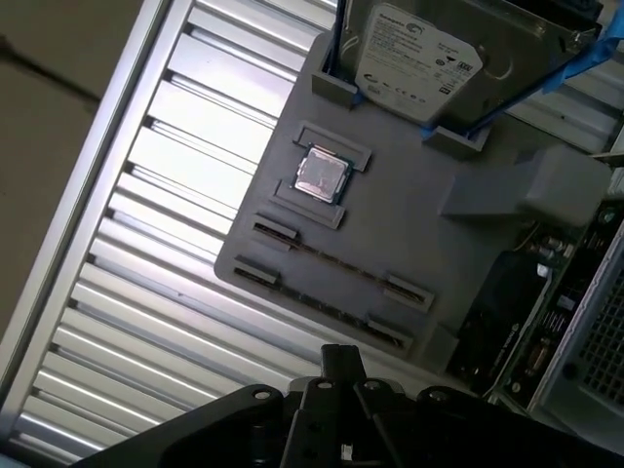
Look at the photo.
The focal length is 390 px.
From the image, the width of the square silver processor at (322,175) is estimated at 37 mm.
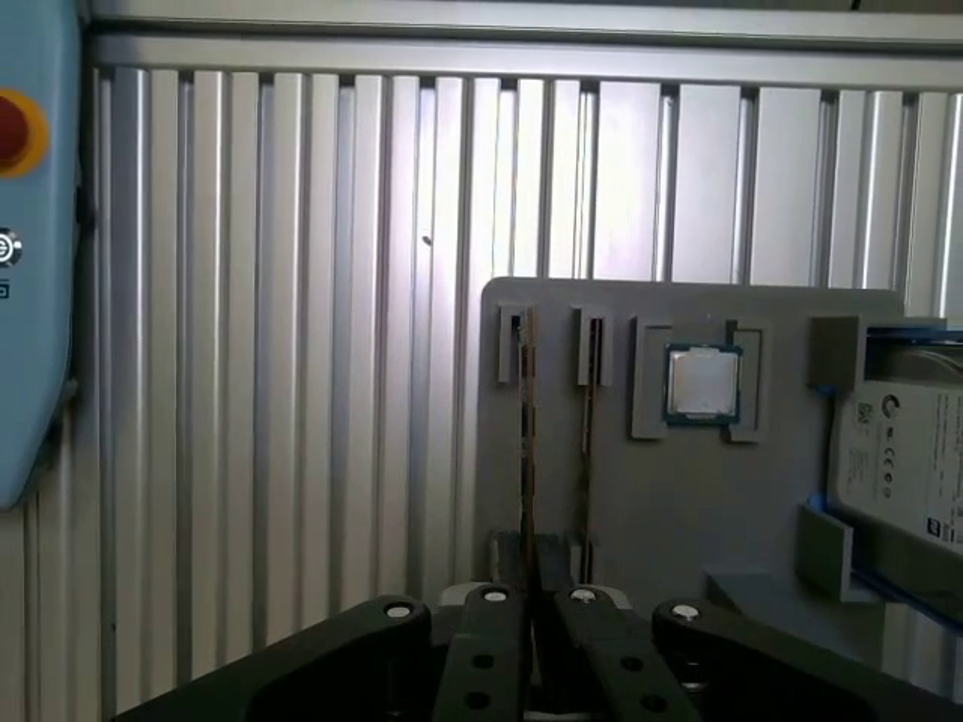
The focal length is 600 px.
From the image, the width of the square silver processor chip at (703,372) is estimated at 34 mm.
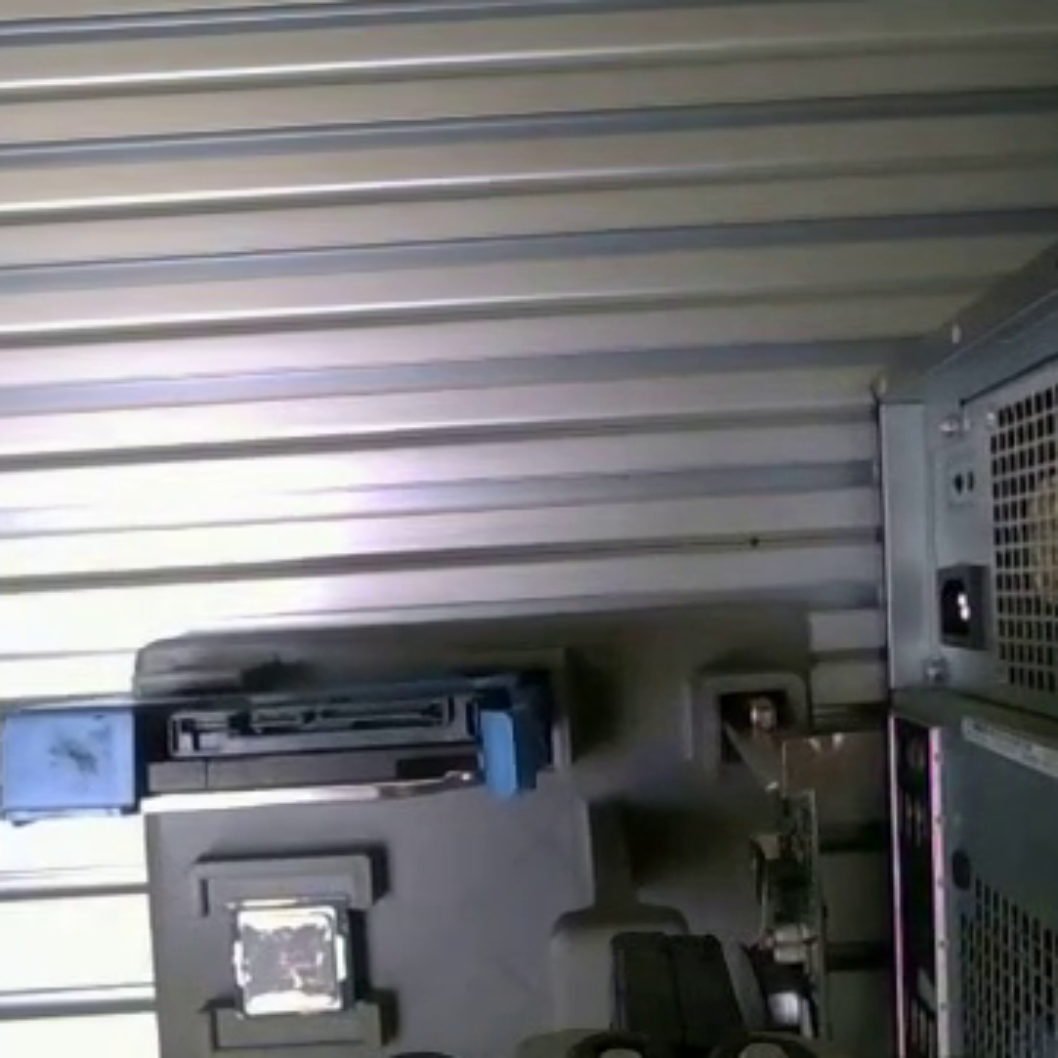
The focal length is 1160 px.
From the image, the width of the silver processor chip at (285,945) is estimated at 36 mm.
